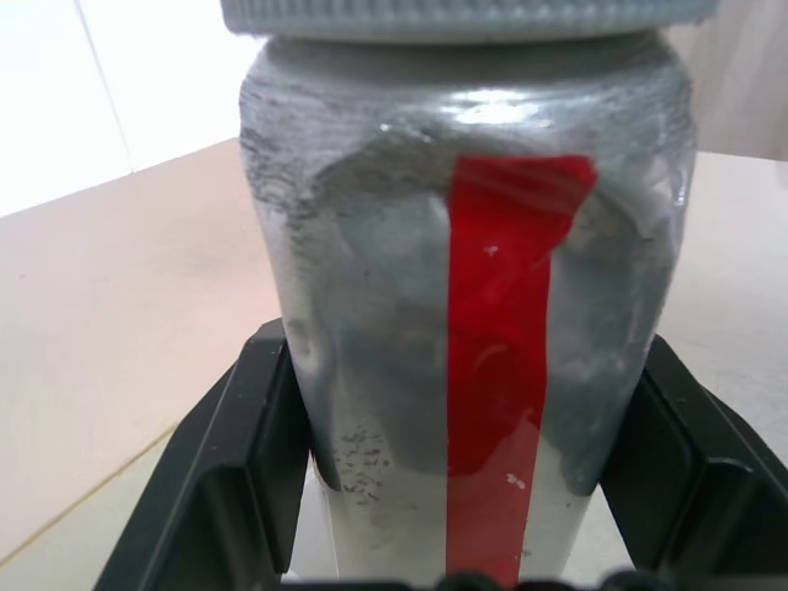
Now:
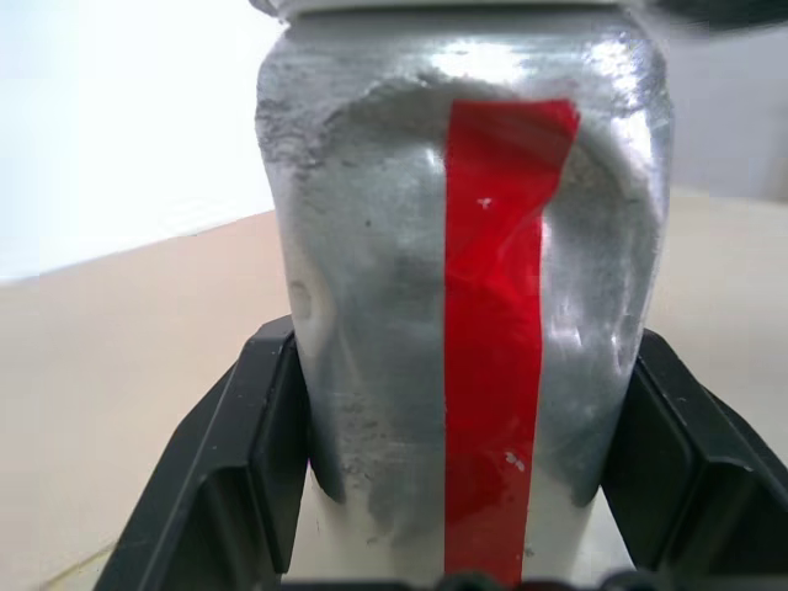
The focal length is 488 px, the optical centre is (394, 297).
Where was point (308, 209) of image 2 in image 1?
moved
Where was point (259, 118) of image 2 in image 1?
moved
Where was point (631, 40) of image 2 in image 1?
moved
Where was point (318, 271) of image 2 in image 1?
moved
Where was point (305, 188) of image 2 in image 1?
moved
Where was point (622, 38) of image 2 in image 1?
moved
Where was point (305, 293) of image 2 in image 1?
moved
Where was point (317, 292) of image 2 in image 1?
moved
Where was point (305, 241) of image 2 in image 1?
moved
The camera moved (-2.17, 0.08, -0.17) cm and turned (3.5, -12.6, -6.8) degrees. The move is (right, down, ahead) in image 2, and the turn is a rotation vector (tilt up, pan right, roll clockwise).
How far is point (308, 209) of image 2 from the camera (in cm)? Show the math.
Same point in image 1: it moved, so can't triangulate
Depth ≈ 6.0 cm
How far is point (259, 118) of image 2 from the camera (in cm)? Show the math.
Same point in image 1: it moved, so can't triangulate
Depth ≈ 6.0 cm
